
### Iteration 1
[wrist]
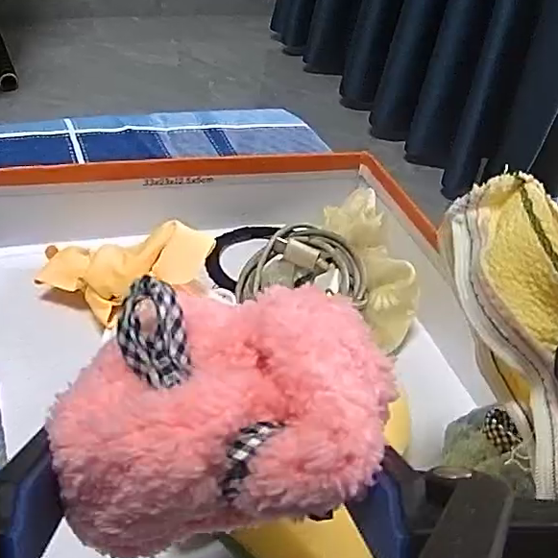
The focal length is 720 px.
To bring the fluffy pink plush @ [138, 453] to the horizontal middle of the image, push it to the right.

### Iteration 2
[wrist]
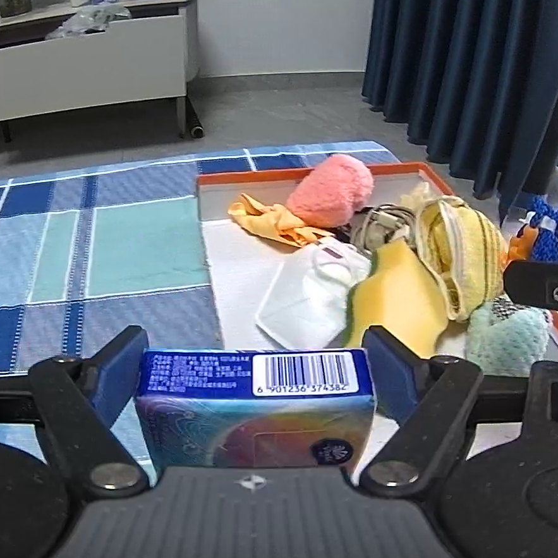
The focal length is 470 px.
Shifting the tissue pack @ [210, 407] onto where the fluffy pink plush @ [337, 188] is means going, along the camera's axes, 8.0 cm right, 8.2 cm up and 27.5 cm forward.
